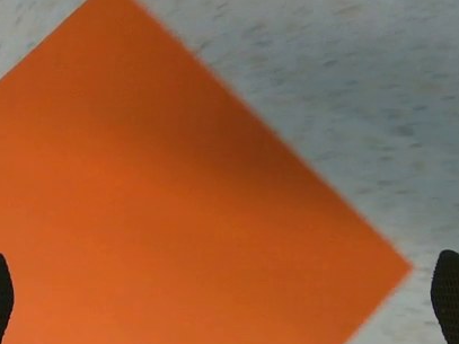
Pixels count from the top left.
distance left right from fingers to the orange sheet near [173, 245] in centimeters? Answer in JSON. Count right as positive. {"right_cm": -2.0}
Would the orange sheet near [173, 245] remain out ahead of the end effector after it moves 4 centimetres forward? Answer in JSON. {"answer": true}
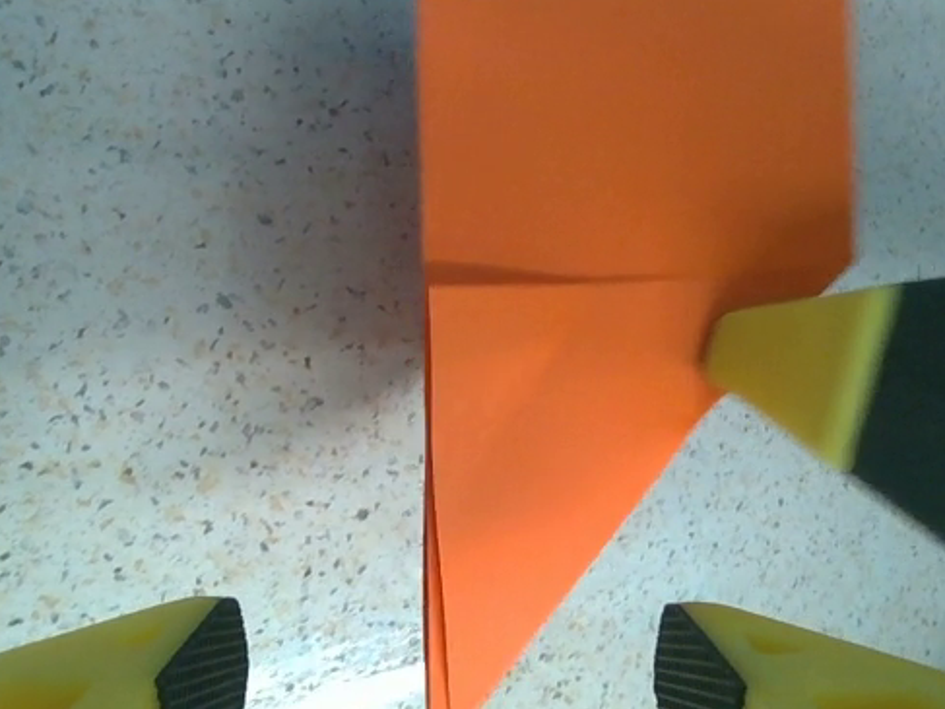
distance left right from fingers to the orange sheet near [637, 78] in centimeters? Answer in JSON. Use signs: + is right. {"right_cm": 4.0}
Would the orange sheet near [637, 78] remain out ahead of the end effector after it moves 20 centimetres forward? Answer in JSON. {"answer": false}
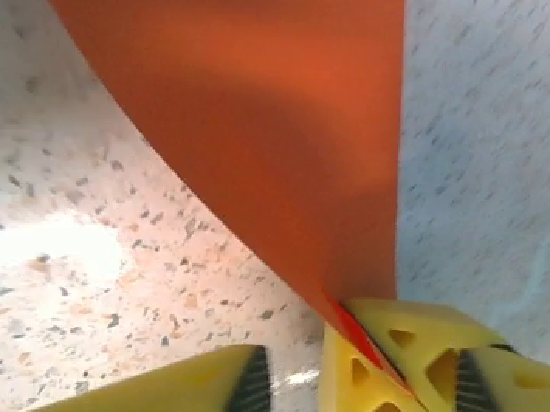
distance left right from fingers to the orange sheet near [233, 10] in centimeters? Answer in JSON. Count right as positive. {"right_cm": -2.8}
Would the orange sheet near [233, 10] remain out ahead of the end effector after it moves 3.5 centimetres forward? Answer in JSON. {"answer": true}
